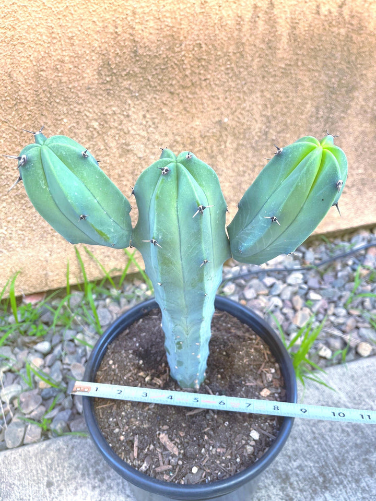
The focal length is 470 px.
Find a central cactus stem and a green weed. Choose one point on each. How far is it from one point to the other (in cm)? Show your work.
Central cactus stem: at (181, 255), depth ≈ 38.9 cm
Green weed: at (304, 350), depth ≈ 60.0 cm
Offset across the image ≈ 19.9 cm
Depth offset = 60.0 − 38.9 = 21.1 cm
Distance = √(offset across the image² + depth offset²) = √(19.9² + 21.1²) = 29.0 cm
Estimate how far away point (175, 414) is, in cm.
51.9
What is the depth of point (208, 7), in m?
0.569
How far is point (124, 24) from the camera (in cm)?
55.6
